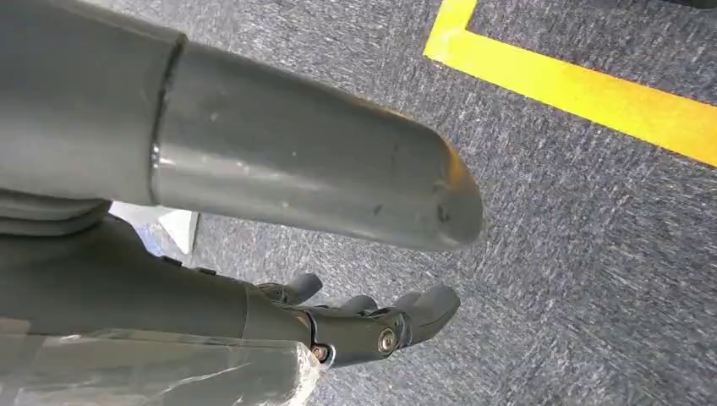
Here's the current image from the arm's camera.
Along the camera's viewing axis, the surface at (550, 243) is 21.1 in out.
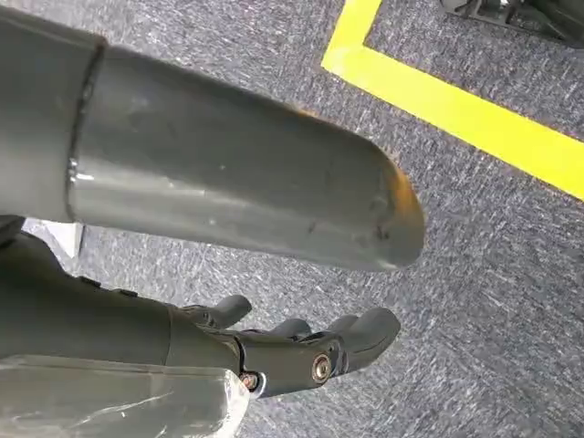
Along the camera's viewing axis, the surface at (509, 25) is 18.7 in out.
